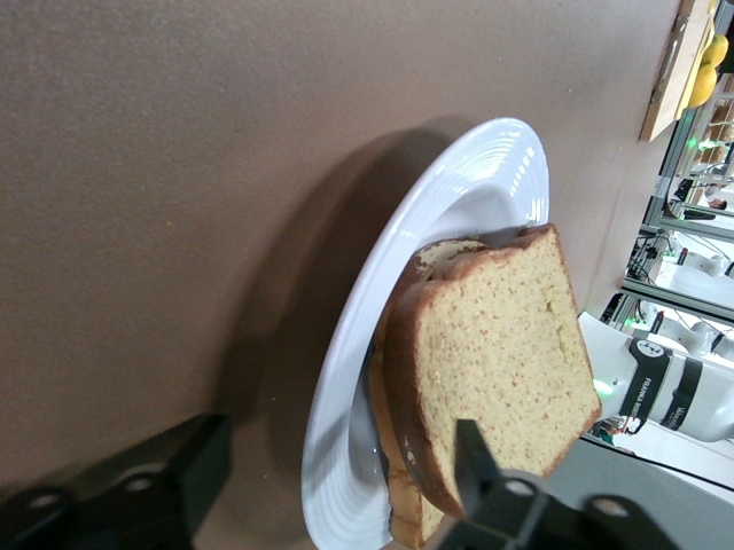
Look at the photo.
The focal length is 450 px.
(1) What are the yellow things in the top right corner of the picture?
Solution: They look like yellow fruit.
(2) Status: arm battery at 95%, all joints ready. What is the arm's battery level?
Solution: The arm's battery is at 95%.
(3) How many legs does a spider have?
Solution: A spider has eight legs.
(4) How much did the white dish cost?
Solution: I can't tell its price from the photo.
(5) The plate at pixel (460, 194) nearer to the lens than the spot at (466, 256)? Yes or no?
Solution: yes
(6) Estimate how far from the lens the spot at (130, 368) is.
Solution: 4.7in
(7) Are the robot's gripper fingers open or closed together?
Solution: The gripper fingers are open, with a gap between them.
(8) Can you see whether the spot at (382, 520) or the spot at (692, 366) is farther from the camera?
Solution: the spot at (692, 366)
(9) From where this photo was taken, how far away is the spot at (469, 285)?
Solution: 7.6in
